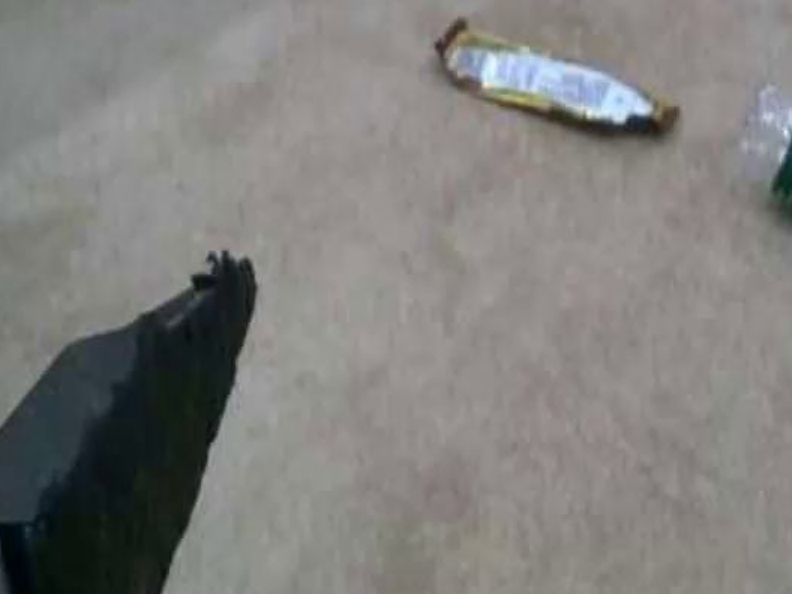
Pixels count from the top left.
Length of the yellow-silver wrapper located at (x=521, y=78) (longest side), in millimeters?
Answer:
About 206mm.
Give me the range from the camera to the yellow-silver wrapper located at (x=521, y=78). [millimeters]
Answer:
Roughly 607mm.
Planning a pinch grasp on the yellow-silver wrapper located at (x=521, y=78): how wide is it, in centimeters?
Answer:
I'd put it at 4.6cm.
